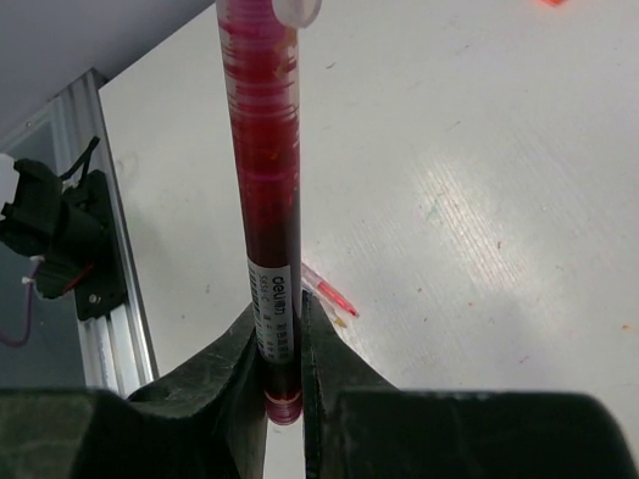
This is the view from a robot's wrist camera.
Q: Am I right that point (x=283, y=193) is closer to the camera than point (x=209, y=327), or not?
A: Yep.
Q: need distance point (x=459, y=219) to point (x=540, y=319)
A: 107 millimetres.
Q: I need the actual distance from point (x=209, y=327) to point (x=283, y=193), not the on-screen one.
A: 444 millimetres.
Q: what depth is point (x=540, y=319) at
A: 376 millimetres.
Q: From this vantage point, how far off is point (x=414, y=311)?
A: 416 millimetres.
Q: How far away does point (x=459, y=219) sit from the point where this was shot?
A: 427 millimetres.
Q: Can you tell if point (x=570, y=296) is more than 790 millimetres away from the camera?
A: Nope.
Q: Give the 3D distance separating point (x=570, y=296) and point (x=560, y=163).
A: 114 millimetres.
